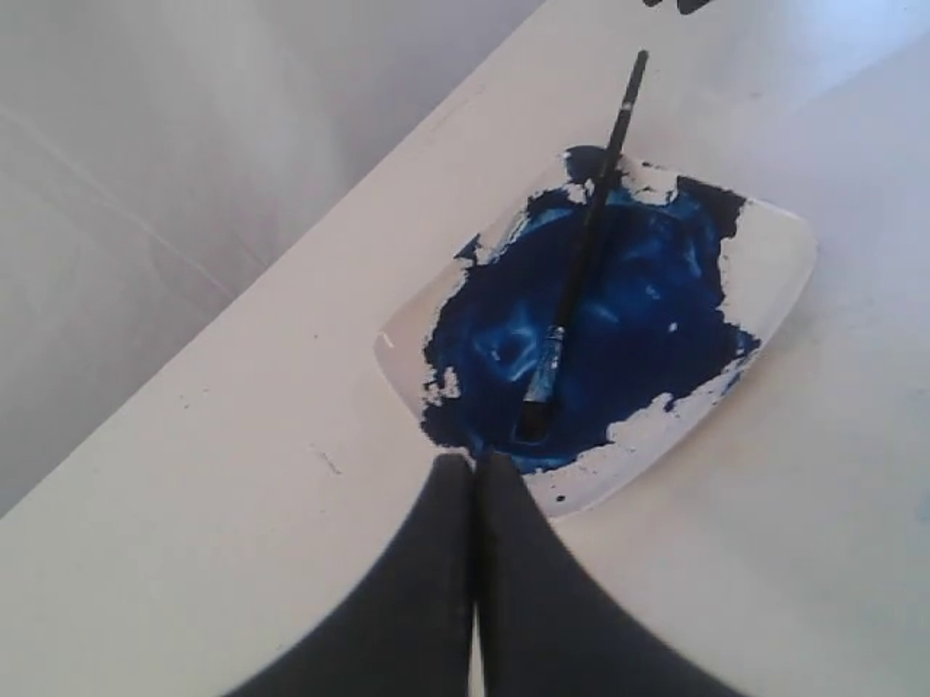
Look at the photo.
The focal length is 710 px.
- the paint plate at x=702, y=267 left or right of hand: right
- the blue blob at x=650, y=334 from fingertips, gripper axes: right: 4.3 in; down: 3.4 in; forward: 11.4 in
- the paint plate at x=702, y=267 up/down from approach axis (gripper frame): down: 2.0 in
